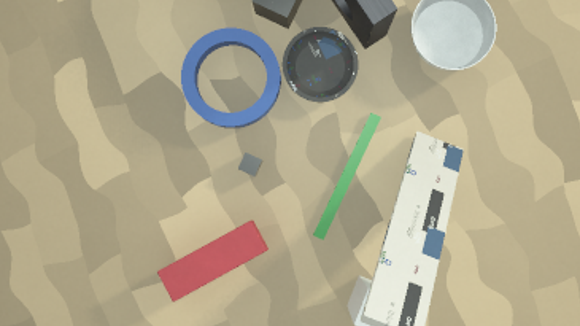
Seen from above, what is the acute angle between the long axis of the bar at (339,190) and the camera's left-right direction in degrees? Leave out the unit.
64
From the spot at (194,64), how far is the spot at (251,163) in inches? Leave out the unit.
4.7
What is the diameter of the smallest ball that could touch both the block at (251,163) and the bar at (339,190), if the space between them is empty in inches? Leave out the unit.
3.2
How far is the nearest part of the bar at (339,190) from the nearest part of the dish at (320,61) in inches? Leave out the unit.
1.4
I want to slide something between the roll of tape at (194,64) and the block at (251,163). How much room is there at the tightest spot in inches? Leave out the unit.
1.1
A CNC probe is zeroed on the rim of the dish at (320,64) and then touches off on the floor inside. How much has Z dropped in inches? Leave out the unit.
0.7
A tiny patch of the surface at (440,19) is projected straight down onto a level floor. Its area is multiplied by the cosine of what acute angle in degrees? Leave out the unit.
0
